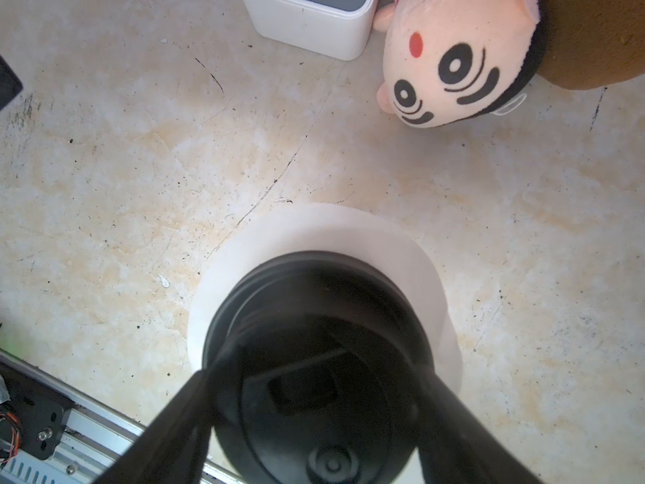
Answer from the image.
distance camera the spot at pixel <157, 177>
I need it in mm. 294
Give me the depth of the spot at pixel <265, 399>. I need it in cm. 8.5
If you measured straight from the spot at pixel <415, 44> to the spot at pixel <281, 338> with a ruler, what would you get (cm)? 21.2
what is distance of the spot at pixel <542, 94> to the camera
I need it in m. 0.276
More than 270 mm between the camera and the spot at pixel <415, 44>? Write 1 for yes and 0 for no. 0
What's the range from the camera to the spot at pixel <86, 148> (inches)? 11.6
